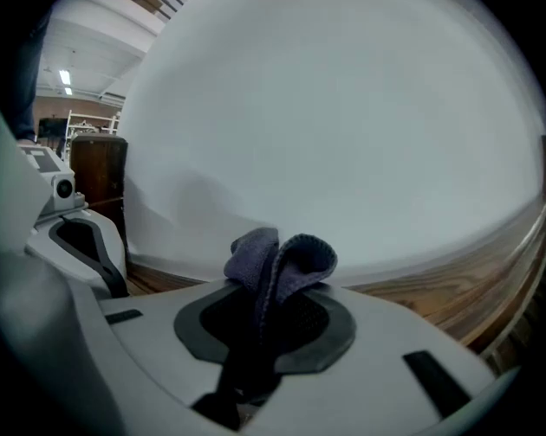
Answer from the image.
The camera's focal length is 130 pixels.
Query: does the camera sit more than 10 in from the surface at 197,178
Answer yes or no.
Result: no
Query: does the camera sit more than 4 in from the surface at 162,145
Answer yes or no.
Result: yes
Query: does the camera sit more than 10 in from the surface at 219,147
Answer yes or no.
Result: no
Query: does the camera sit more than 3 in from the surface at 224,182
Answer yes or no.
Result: yes
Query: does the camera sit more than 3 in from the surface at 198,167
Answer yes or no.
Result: yes
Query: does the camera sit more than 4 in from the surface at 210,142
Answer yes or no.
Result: yes
